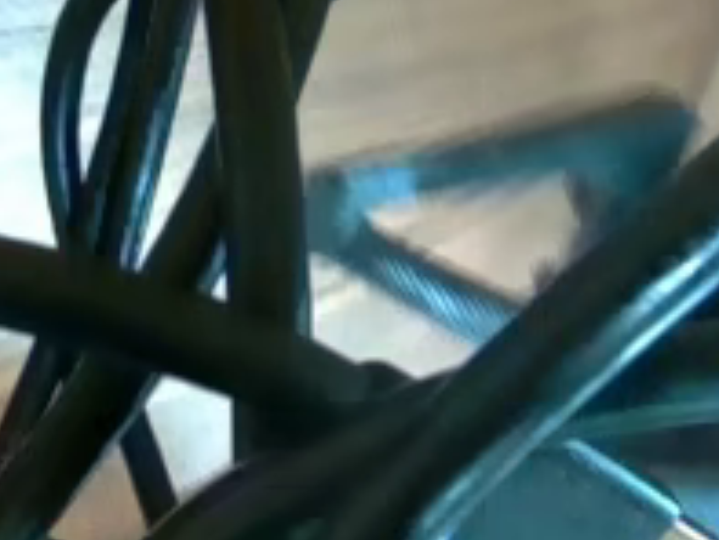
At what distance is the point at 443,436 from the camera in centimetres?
8.1

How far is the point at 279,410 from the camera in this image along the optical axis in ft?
0.292

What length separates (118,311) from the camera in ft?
0.287

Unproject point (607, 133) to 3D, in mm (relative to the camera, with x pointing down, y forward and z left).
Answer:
(-26, 232, -47)

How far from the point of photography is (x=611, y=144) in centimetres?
23.1

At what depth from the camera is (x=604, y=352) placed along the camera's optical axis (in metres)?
0.079

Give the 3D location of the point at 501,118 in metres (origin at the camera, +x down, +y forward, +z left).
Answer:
(-0.069, 0.547, -0.064)

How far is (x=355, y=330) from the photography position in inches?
19.98

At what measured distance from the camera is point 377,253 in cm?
23.8

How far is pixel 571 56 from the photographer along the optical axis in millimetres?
581

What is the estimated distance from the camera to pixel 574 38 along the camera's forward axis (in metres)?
0.575
